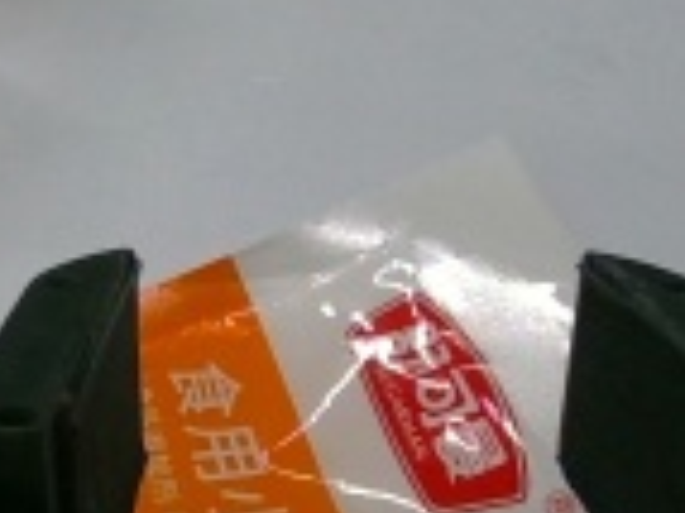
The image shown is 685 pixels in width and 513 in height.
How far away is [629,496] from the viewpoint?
9.2cm

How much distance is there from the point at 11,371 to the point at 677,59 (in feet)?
0.900

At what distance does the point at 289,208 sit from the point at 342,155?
2.7 cm

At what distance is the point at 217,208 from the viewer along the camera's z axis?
26.7 cm

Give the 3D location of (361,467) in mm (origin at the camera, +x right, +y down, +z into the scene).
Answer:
(3, 40, 198)

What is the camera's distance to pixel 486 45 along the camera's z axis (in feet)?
1.062

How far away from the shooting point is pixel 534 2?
34.3 cm

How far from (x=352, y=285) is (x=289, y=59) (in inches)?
4.29

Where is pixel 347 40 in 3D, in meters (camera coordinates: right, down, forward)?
(0.001, -0.067, 0.329)

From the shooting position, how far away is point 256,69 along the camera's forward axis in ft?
1.042

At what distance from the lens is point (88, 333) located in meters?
0.085

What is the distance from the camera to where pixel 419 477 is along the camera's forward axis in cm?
19.7

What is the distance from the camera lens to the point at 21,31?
0.338 meters

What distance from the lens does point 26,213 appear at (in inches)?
10.51

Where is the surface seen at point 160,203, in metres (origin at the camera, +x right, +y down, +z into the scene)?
(-0.048, -0.014, 0.270)

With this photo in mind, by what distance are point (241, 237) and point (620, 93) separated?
0.119 metres
